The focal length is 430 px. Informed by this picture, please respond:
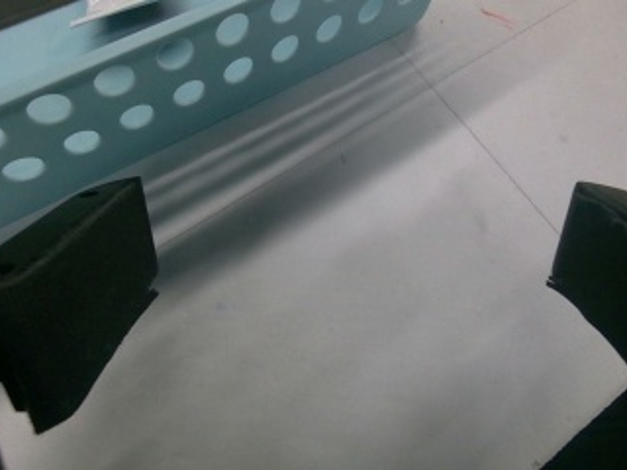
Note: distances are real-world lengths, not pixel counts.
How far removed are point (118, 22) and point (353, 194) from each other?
10.0 centimetres

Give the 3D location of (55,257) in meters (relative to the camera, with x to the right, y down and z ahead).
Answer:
(-0.038, 0.003, 0.063)

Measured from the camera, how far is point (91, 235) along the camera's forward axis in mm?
71

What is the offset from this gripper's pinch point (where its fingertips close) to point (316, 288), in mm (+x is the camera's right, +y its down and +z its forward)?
(-7, 20, 15)

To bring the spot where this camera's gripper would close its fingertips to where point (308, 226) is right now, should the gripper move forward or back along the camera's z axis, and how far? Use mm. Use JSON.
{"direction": "forward", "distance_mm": 21}

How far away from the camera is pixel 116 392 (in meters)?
0.11

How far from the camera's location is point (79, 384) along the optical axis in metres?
0.07

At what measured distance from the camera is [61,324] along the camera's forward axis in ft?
0.21

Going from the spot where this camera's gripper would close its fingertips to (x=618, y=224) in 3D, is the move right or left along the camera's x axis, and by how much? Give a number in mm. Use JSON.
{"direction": "right", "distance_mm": 44}

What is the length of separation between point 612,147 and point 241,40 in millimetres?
125

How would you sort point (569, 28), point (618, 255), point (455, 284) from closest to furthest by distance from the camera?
point (618, 255) < point (455, 284) < point (569, 28)

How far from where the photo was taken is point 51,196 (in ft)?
0.39

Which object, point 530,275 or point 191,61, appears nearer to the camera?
point 191,61

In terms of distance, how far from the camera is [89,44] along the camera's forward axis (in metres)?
0.14

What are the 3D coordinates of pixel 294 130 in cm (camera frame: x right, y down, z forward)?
(-0.6, -3.4, 13.8)

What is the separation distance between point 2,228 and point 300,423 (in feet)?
0.32

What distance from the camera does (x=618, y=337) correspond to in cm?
7.3

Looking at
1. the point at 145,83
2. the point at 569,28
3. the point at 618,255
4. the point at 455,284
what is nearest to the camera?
the point at 618,255

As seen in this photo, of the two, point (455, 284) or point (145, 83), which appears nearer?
point (145, 83)

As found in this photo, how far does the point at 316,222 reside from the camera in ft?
0.42

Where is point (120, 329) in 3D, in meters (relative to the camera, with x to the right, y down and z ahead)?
(-0.036, 0.018, 0.080)

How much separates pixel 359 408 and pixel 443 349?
2.9 centimetres

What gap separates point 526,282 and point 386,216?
0.05m

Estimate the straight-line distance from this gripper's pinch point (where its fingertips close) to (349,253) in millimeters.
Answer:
21

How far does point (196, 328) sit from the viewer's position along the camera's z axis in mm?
118

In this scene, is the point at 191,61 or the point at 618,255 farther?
the point at 191,61

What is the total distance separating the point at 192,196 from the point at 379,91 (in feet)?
0.23
